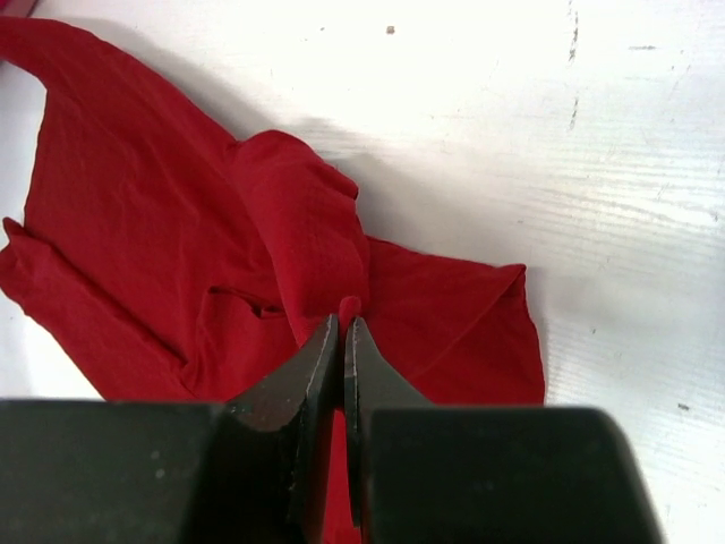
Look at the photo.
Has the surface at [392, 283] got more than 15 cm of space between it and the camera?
Yes

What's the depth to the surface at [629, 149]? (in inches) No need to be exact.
9 in

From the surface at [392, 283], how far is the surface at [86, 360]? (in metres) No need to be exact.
0.41 m

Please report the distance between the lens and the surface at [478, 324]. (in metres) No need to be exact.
0.25 m

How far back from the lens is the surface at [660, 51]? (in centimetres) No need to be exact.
21 cm

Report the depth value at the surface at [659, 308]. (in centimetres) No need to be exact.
21 cm

